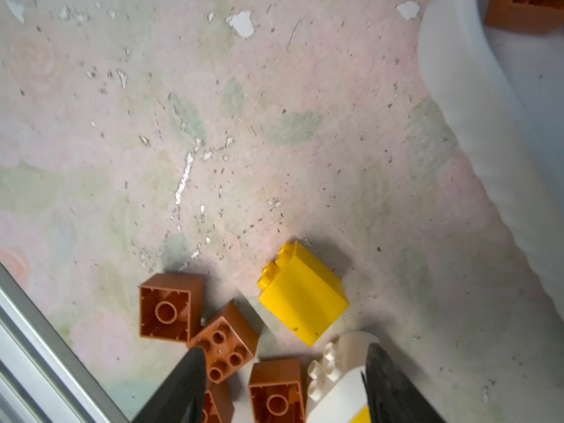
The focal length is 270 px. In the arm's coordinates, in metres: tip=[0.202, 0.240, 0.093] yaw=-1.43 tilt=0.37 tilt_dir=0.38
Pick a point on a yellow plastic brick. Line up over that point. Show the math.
Yellow plastic brick: pixel (304, 293)
Going straight down, the gripper lands at: (285, 296)
Gap right in the image ≈ 0.009 m
Gap up in the image ≈ 0.003 m
Image right, in the arm's axes = (cos(yaw), sin(yaw)) = (cos(-1.43), sin(-1.43)) = (0.140, -0.990)
Image up, in the arm's axes = (-sin(yaw), cos(yaw)) = (0.990, 0.140)
Move = gap right × image right + gap up × image up = 0.009 × (0.140, -0.990) + 0.003 × (0.990, 0.140) = (0.004, -0.008) m
New position = tip + move = (0.202, 0.240) + (0.004, -0.008) = (0.206, 0.232) m
Distance to move = √(0.004² + (-0.008)²) = 0.009 m
Lined up before the move (within 0.02 m)? 0.009 < 0.02, so yes
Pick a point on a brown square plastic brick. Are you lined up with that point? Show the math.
Brown square plastic brick: pixel (169, 293)
Going straight down, the gripper lands at: (285, 296)
Gap right in the image ≈ -0.074 m
Gap up in the image ≈ -0.009 m
Image right, in the arm's axes = (cos(yaw), sin(yaw)) = (cos(-1.43), sin(-1.43)) = (0.140, -0.990)
Image up, in the arm's axes = (-sin(yaw), cos(yaw)) = (0.990, 0.140)
Move = gap right × image right + gap up × image up = -0.074 × (0.140, -0.990) + (-0.009) × (0.990, 0.140) = (-0.019, 0.072) m
New position = tip + move = (0.202, 0.240) + (-0.019, 0.072) = (0.183, 0.312) m
Distance to move = √((-0.019)² + 0.072²) = 0.074 m
Lined up (within 0.02 m)? 0.074 ≥ 0.02, so no
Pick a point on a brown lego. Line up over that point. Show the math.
Brown lego: pixel (275, 384)
Going straight down, the gripper lands at: (285, 296)
Gap right in the image ≈ -0.007 m
Gap up in the image ≈ -0.056 m
Image right, in the arm's axes = (cos(yaw), sin(yaw)) = (cos(-1.43), sin(-1.43)) = (0.140, -0.990)
Image up, in the arm's axes = (-sin(yaw), cos(yaw)) = (0.990, 0.140)
Move = gap right × image right + gap up × image up = -0.007 × (0.140, -0.990) + (-0.056) × (0.990, 0.140) = (-0.056, -0.001) m
New position = tip + move = (0.202, 0.240) + (-0.056, -0.001) = (0.146, 0.239) m
Distance to move = √((-0.056)² + (-0.001)²) = 0.056 m
Lined up before the move (within 0.02 m)? 0.056 ≥ 0.02, so no
